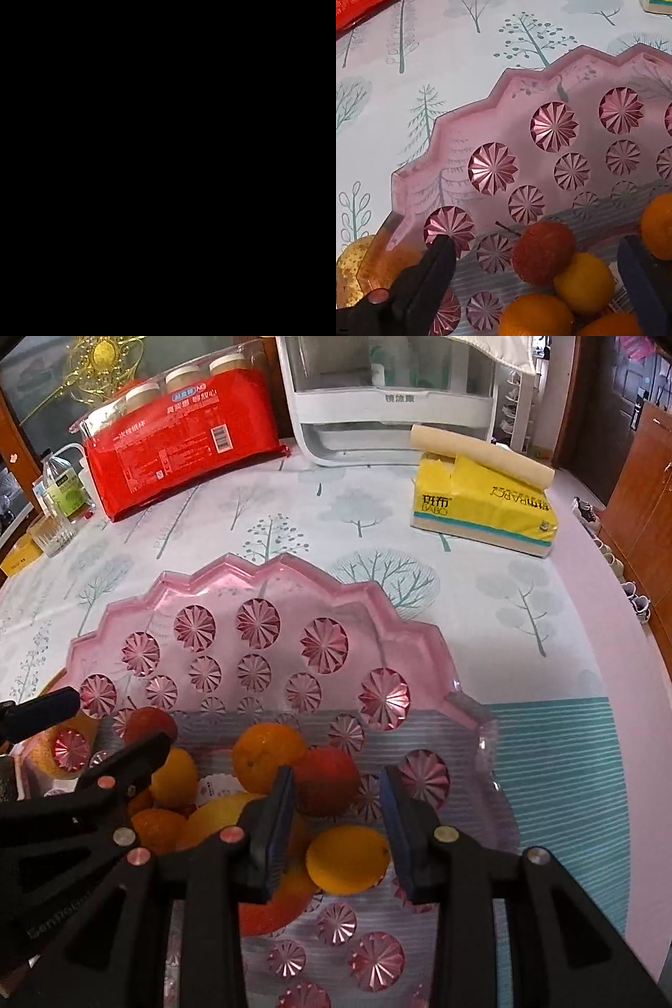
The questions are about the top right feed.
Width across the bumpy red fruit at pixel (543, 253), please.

29 mm

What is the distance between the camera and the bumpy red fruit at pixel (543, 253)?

140 mm

